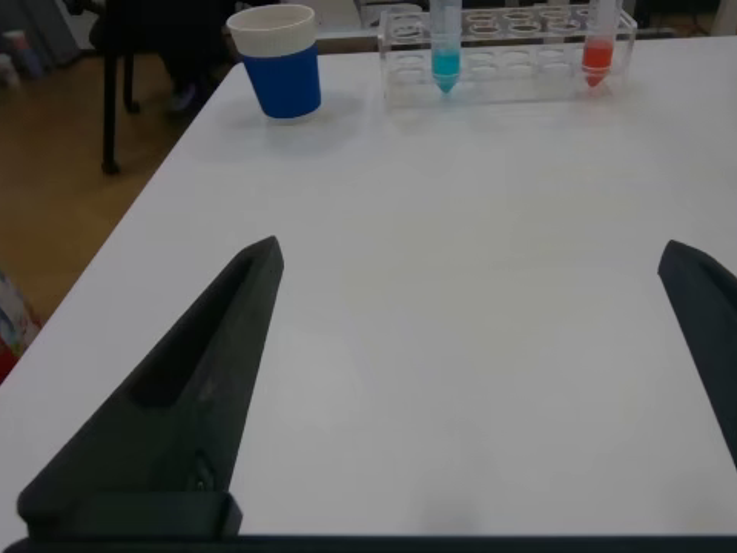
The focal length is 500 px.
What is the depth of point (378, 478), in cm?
22.7
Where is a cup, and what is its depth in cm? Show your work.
Location: (272, 29)
Edges: (244, 65), (316, 60)
Span in pixels = sqrt((316 - 244)**2 + (65 - 60)**2) = 72 px
True span ~ 6.4 cm
Depth = focal length * true span / span in pixels = 500 * 6.4 / 72 = 44.4 cm
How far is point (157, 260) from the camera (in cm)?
34.4
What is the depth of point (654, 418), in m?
0.242
